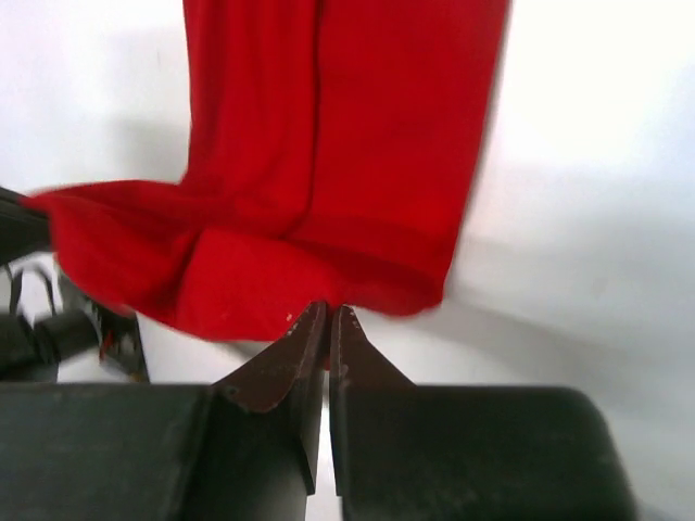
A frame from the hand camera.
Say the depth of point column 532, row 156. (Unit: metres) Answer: 0.186 meters.
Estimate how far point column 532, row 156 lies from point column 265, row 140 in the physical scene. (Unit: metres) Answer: 0.158 meters.
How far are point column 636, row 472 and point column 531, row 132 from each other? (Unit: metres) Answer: 0.170 meters.
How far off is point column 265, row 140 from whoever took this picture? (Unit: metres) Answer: 0.266 meters.
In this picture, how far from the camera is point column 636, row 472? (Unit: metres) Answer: 0.203 meters.
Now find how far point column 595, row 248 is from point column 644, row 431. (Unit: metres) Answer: 0.090 meters.
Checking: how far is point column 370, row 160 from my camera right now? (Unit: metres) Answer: 0.229 meters.
